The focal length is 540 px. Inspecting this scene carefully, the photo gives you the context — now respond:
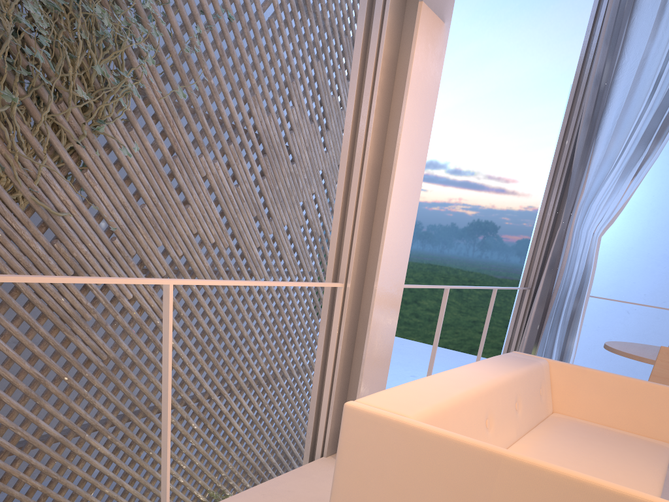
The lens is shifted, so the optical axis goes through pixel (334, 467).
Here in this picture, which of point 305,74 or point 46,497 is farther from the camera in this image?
point 305,74

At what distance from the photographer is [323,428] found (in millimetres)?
1553

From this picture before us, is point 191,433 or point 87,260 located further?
point 191,433

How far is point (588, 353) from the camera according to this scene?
8.43m

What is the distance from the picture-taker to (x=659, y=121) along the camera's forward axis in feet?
7.87

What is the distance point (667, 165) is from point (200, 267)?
24.4ft

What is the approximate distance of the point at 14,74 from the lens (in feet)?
6.40

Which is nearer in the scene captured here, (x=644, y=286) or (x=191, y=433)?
(x=191, y=433)

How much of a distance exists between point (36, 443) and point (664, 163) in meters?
8.61

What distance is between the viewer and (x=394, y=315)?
1472 millimetres

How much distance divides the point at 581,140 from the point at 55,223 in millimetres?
2307

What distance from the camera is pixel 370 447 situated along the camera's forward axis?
88 cm

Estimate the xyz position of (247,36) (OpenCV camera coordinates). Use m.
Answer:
(-0.46, -2.25, 2.81)

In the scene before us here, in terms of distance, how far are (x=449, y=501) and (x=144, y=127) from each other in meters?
2.57

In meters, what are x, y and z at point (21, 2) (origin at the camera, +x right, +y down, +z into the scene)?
(-1.10, -1.63, 1.89)

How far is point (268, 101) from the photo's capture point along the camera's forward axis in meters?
3.10

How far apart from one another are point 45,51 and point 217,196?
3.90 feet

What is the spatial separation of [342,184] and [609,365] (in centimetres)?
822

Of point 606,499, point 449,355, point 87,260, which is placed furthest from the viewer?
point 449,355

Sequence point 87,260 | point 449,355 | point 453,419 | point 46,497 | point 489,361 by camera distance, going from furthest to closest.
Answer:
1. point 449,355
2. point 46,497
3. point 87,260
4. point 489,361
5. point 453,419

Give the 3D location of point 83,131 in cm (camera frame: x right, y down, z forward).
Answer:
(-97, -129, 207)

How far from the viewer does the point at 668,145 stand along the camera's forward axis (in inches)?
285

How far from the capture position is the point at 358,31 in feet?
3.97
